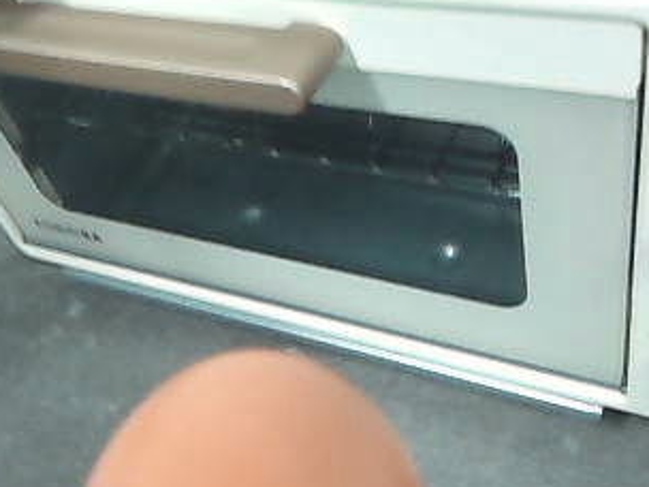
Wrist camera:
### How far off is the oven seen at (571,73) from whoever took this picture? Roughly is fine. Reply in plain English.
The oven seen at (571,73) lies at roughly 0.26 m from the camera.

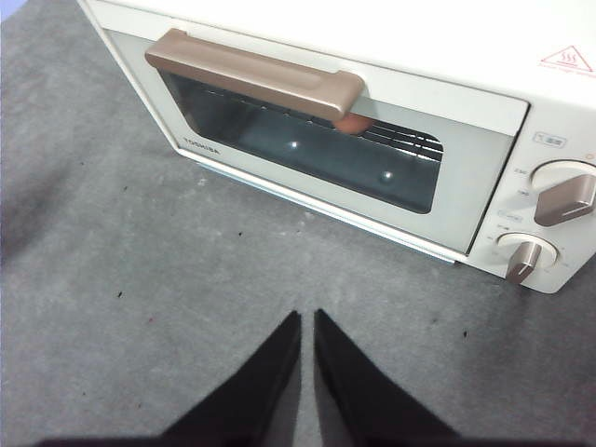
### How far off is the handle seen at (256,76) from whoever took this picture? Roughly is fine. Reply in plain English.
The handle seen at (256,76) lies at roughly 0.23 m from the camera.

